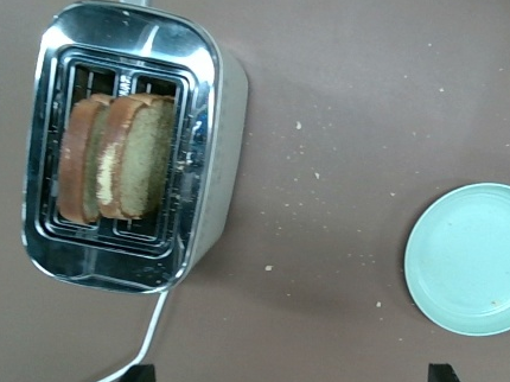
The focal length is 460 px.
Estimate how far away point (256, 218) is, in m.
0.58
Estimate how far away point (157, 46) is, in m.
0.38
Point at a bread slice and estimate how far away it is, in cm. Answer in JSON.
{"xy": [133, 158], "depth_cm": 36.4}
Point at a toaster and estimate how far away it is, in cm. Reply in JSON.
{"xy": [125, 46], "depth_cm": 37.5}
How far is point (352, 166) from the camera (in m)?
0.58
